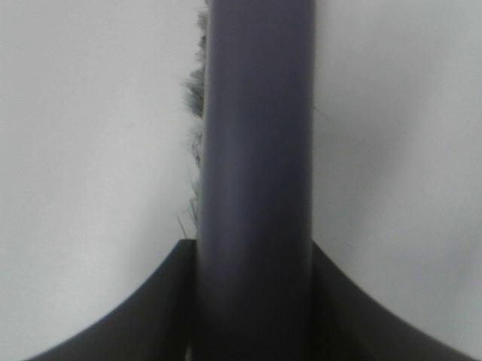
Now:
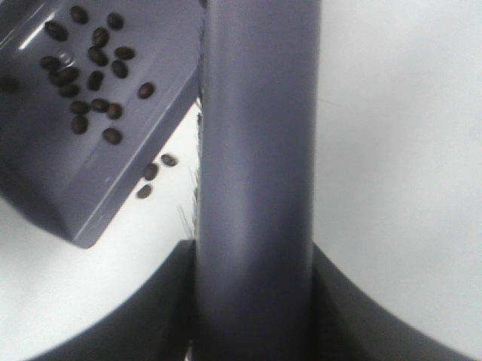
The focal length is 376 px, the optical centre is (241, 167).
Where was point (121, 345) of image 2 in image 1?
on the gripper
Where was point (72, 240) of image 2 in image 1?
out of view
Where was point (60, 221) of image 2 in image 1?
out of view
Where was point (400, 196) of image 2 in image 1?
[154, 17]
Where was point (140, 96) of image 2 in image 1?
out of view
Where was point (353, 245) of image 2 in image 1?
[111, 92]
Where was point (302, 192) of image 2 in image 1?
moved
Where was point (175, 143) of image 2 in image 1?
out of view
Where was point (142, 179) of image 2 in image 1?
out of view
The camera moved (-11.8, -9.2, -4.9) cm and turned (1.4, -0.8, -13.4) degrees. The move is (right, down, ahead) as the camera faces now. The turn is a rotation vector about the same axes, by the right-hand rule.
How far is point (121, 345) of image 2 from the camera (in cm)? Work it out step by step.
In image 1: it moves with the camera, so can't triangulate
Estimated depth ≈ 6.4 cm
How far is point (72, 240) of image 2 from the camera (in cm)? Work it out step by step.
In image 1: out of view, so can't triangulate
Estimated depth ≈ 22.4 cm
